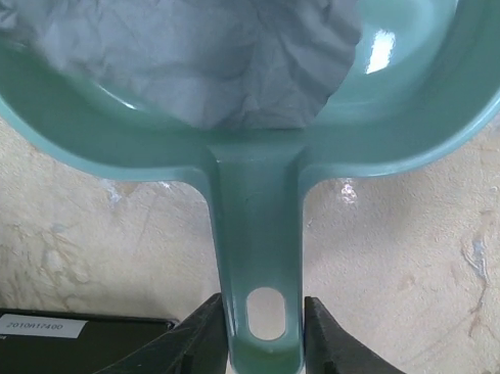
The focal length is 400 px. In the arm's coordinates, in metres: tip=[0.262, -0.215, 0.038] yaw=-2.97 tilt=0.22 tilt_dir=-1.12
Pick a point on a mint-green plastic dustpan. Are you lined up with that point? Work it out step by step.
Mint-green plastic dustpan: pixel (446, 55)
Spot straight below the gripper: (271, 258)
Error right in the picture ≈ 0.053 m
Error up in the picture ≈ 0.083 m
Picture right, in the arm's axes = (cos(yaw), sin(yaw)) = (cos(-2.97), sin(-2.97)) = (-0.985, -0.171)
Picture up, in the arm's axes = (-sin(yaw), cos(yaw)) = (0.171, -0.985)
Move = error right · picture right + error up · picture up = 0.053 · (-0.985, -0.171) + 0.083 · (0.171, -0.985) = (-0.038, -0.091) m
Goal = tip + move = (0.262, -0.215) + (-0.038, -0.091) = (0.224, -0.306) m
Length of the move = √((-0.038)² + (-0.091)²) = 0.099 m
Lined up (within 0.02 m)? 0.099 ≥ 0.02, so no
